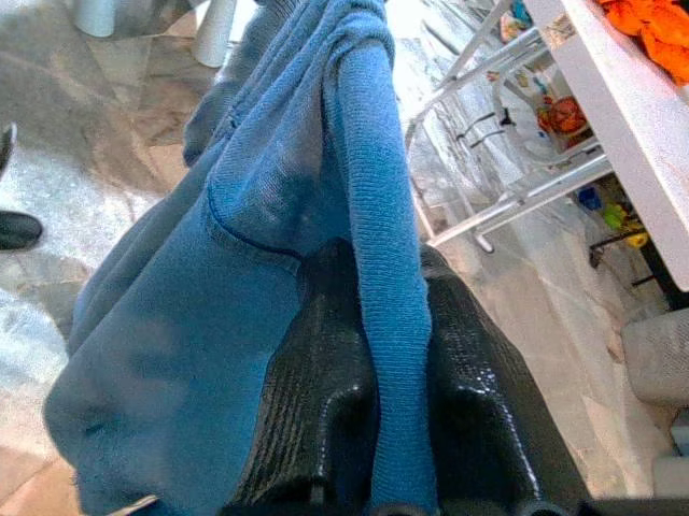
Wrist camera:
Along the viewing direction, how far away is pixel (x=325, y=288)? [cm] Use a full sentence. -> Looking through the camera, pixel (x=325, y=288) is about 7.2 centimeters away.
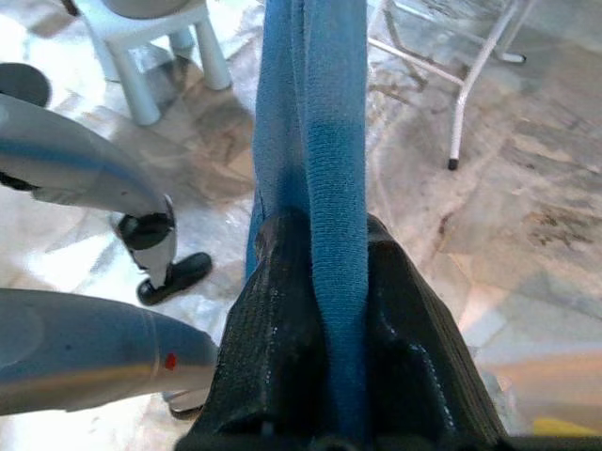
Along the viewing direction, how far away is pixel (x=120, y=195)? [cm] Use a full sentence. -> Looking through the camera, pixel (x=120, y=195) is about 48.9 centimeters away.
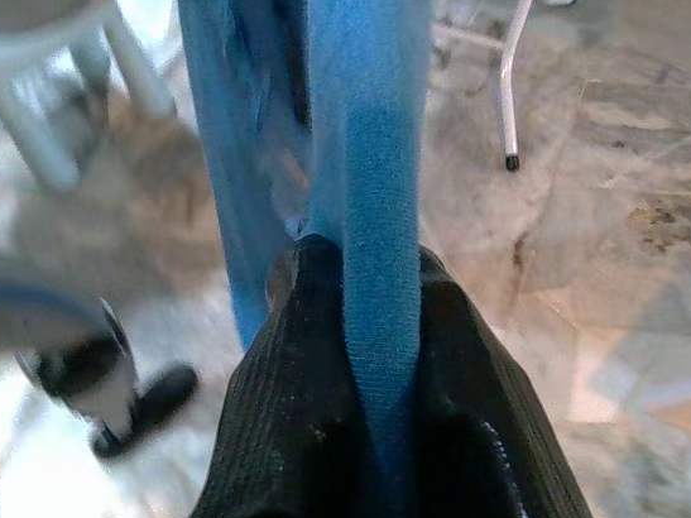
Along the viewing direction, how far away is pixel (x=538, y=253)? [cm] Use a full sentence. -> Looking through the camera, pixel (x=538, y=253) is about 95.9 centimeters away.
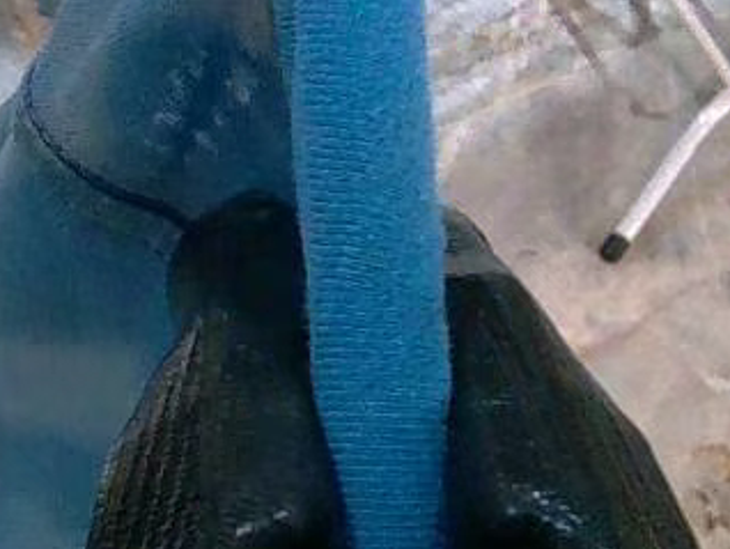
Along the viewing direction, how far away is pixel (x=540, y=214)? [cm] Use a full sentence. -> Looking through the camera, pixel (x=540, y=214) is about 108.2 centimeters away.
